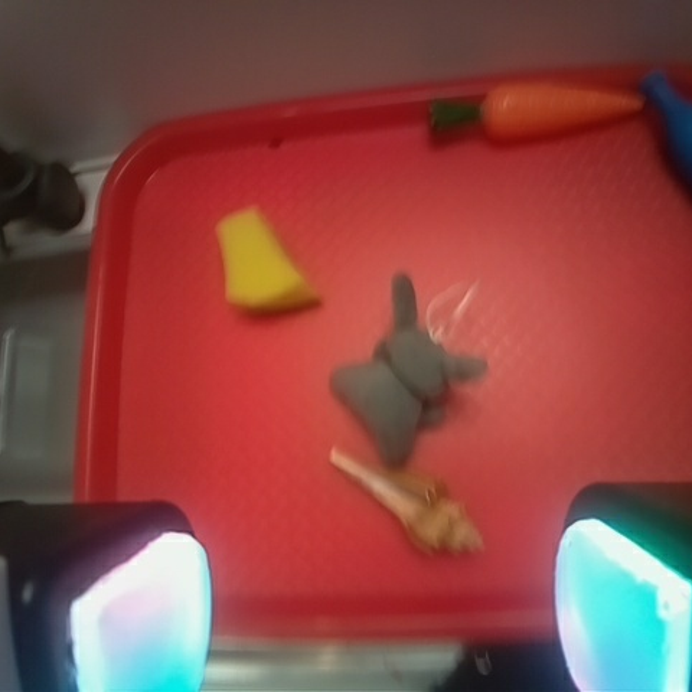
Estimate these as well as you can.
<question>Tell me how wide the sponge is.</question>
<answer>Approximately 3.8 cm</answer>
<question>What is the true length of the sponge, not its size in pixels?</question>
<answer>Approximately 6.1 cm</answer>
<question>What's the range from the camera to the sponge?</question>
<answer>Approximately 25.3 cm</answer>
